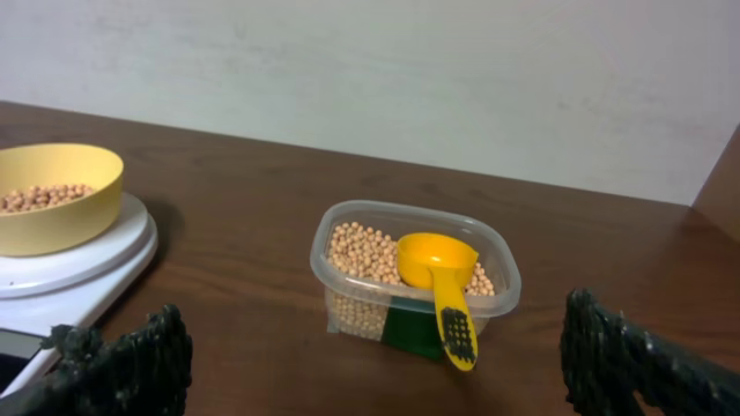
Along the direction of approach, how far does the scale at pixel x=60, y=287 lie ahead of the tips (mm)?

Something like 145 millimeters.

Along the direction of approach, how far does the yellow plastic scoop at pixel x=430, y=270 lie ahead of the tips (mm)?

Something like 160 millimeters.

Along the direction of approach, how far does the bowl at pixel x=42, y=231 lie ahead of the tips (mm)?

Something like 155 millimeters.

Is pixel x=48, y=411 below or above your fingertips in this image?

In the image, pixel x=48, y=411 is below the fingertips.

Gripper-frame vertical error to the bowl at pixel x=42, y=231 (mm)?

For the arm to point straight at the bowl at pixel x=42, y=231, its up/down shift in the tool frame is 53 millimeters down.

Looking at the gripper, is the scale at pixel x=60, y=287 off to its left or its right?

Left, that's it.

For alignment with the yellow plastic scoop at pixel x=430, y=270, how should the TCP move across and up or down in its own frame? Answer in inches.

Shift 1.8 inches to the right and 3.4 inches down.

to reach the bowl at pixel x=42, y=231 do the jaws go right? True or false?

false

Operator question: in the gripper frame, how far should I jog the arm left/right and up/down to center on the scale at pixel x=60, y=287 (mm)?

Aligning the claw with the scale at pixel x=60, y=287 in the gripper's own frame takes 221 millimeters to the left and 93 millimeters down.

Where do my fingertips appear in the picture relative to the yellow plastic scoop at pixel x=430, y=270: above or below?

The fingertips appear below the yellow plastic scoop at pixel x=430, y=270 in the picture.

